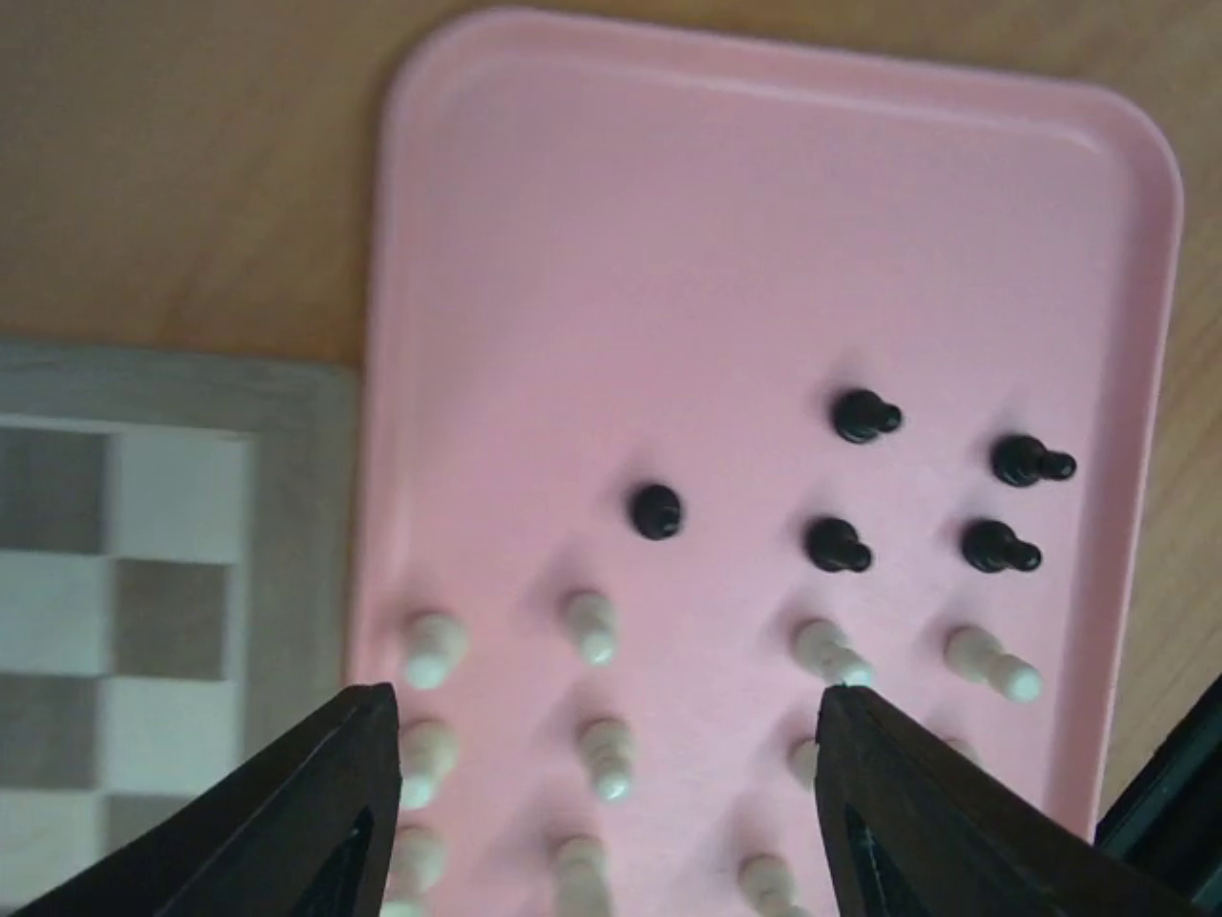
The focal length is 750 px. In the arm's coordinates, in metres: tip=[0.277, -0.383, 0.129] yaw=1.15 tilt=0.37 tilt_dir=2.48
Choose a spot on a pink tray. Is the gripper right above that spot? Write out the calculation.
Pink tray: at (659, 237)
Spot straight below the gripper: (572, 553)
Gap right in the image ≈ 0.025 m
Gap up in the image ≈ 0.087 m
Image right, in the arm's axes = (cos(yaw), sin(yaw)) = (cos(1.15), sin(1.15)) = (0.408, 0.913)
Image up, in the arm's axes = (-sin(yaw), cos(yaw)) = (-0.913, 0.408)
Move = gap right × image right + gap up × image up = 0.025 × (0.408, 0.913) + 0.087 × (-0.913, 0.408) = (-0.069, 0.058) m
Goal = tip + move = (0.277, -0.383) + (-0.069, 0.058) = (0.208, -0.325) m
Length of the move = √((-0.069)² + 0.058²) = 0.090 m
Lined up (within 0.02 m)? 0.090 ≥ 0.02, so no
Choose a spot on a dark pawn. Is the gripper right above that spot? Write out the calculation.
Dark pawn: at (995, 549)
Spot straight below the gripper: (572, 553)
Gap right in the image ≈ 0.120 m
Gap up in the image ≈ 0.000 m
Image right, in the arm's axes = (cos(yaw), sin(yaw)) = (cos(1.15), sin(1.15)) = (0.408, 0.913)
Image up, in the arm's axes = (-sin(yaw), cos(yaw)) = (-0.913, 0.408)
Move = gap right × image right + gap up × image up = 0.120 × (0.408, 0.913) + 0.000 × (-0.913, 0.408) = (0.049, 0.110) m
Goal = tip + move = (0.277, -0.383) + (0.049, 0.110) = (0.326, -0.273) m
Length of the move = √(0.049² + 0.110²) = 0.120 m
Lined up (within 0.02 m)? 0.120 ≥ 0.02, so no
